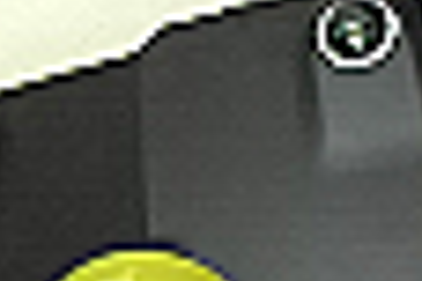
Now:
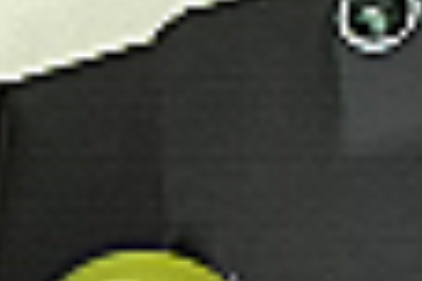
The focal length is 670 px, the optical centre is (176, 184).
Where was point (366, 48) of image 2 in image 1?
[343, 63]
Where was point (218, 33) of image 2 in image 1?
[200, 47]
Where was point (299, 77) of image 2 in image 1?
[279, 93]
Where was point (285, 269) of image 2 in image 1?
out of view
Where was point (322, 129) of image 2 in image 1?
[301, 144]
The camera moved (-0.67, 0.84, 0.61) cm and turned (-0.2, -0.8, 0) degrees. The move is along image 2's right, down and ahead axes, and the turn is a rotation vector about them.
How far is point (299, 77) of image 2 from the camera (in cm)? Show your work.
Same point in image 1: (279, 93)
Lens distortion: small
Without the rotation = (279, 93) rotated by (0.2, 0.8, 0) degrees = (289, 90)
Disparity in y = 90 - 77 = 13 px
Pixels from centre = 90 - 184 = -94 px
Depth = (focal length * move down - pixels from centre * move ahead) / disparity = (670 * 0.84 - (-94) * 0.61) / 13 = (562.8 - (-57.34)) / 13 = 620.14 / 13 = 47.7 cm
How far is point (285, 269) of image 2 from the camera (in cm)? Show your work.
Same point in image 1: out of view, so can't triangulate
Depth ~ 44.8 cm
